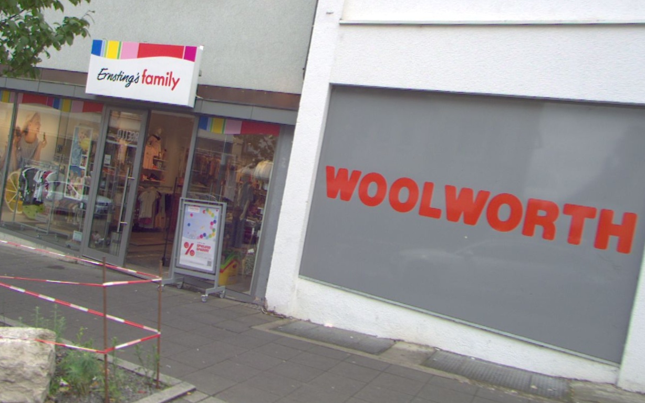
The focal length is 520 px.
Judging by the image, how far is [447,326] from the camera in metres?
6.07

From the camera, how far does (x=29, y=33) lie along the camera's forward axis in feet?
13.6

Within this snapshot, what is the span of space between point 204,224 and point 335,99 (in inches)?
96.2

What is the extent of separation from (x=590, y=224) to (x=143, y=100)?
19.1 feet

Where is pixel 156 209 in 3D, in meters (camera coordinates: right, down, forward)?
(-3.61, 0.16, 10.90)

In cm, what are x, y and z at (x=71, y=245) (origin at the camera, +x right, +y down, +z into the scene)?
(-433, 73, 845)

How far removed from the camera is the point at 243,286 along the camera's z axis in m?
8.69

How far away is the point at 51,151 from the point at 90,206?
9.43 ft

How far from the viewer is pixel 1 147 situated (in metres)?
10.7

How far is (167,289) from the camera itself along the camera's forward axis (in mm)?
7315

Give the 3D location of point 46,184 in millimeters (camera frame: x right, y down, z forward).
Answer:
(-4991, -300, 8839)

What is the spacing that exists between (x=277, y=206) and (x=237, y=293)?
4.34 feet

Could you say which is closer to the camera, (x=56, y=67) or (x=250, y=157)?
(x=56, y=67)

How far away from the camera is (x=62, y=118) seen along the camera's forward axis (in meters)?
10.1

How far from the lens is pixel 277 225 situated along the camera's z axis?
277 inches

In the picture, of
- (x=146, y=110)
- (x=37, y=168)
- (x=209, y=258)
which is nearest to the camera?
(x=209, y=258)

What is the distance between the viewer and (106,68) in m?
7.61

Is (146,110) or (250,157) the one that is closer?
(146,110)

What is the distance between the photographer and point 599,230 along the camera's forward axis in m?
5.49

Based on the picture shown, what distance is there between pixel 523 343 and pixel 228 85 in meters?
5.09

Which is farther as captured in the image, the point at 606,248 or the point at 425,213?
the point at 425,213

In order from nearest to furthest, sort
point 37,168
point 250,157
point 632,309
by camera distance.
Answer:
point 632,309 → point 37,168 → point 250,157

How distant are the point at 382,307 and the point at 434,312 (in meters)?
0.62
